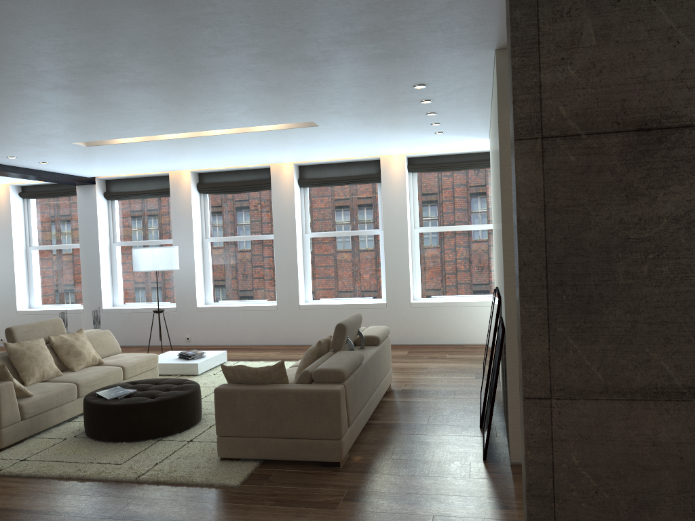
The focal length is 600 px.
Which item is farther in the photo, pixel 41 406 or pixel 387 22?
pixel 41 406

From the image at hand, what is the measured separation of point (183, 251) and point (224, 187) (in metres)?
1.30

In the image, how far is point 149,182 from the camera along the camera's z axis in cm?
1075

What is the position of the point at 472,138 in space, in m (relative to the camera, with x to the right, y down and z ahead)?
(1.68, -1.65, 8.14)

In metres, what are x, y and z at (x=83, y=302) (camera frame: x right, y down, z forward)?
(-4.75, 0.76, 10.82)

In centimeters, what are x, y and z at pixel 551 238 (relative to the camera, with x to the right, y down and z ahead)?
(78, -8, 231)

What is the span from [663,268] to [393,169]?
7.44 meters

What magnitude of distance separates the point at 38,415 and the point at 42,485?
133 cm

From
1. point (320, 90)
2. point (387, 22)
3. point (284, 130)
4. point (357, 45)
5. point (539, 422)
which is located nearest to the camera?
point (539, 422)

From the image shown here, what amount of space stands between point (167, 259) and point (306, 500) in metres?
6.10

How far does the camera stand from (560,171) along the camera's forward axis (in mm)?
2296

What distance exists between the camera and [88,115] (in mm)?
5809

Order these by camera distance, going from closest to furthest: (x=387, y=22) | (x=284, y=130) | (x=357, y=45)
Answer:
1. (x=387, y=22)
2. (x=357, y=45)
3. (x=284, y=130)

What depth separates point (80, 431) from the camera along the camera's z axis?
221 inches

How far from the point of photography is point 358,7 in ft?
11.2

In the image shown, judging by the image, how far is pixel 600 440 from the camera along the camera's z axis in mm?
2301

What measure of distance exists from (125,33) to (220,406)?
2704mm

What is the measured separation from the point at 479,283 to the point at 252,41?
6.57 metres

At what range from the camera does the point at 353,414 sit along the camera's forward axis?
4.84 metres

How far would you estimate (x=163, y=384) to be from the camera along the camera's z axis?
5851mm

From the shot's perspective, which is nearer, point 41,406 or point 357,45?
point 357,45

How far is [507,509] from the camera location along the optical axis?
3664mm

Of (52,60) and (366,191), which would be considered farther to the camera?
(366,191)
